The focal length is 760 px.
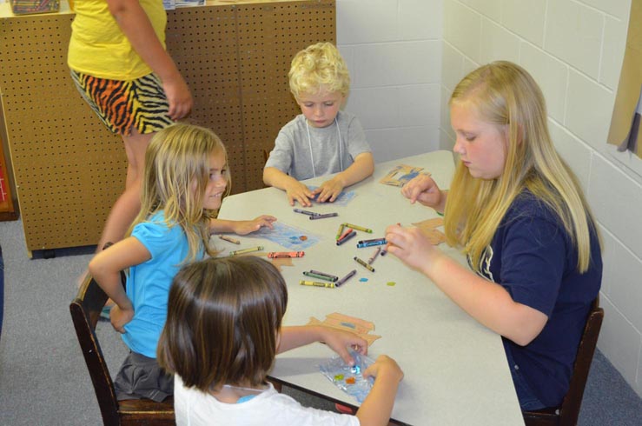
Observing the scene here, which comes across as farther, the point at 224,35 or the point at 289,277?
the point at 224,35

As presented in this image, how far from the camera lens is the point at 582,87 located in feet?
8.79

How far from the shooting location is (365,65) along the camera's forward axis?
161 inches

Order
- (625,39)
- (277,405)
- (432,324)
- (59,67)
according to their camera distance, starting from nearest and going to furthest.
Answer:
(277,405) → (432,324) → (625,39) → (59,67)

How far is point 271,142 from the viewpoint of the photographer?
3.90 m

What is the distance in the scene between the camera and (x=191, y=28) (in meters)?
3.59

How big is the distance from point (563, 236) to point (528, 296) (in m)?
0.17

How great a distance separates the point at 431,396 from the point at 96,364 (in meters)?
0.80

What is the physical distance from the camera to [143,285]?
79.2 inches

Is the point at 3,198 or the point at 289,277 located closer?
the point at 289,277

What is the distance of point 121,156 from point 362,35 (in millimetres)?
1395

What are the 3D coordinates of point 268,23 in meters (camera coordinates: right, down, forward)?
(-0.25, -0.91, 3.66)

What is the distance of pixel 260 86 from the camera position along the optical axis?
3.78 metres

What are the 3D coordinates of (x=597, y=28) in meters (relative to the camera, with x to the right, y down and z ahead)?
(0.92, -0.61, 2.54)

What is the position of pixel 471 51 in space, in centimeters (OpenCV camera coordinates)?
(73, -78, 368)

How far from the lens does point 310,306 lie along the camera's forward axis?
1834 mm

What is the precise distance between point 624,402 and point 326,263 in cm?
132

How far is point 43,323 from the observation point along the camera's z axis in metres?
3.27

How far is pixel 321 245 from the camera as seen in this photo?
214 centimetres

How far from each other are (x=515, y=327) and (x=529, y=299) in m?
0.07

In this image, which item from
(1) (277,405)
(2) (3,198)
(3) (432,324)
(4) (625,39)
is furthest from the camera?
(2) (3,198)

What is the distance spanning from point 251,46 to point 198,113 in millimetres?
419

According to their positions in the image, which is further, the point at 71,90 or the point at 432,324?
the point at 71,90
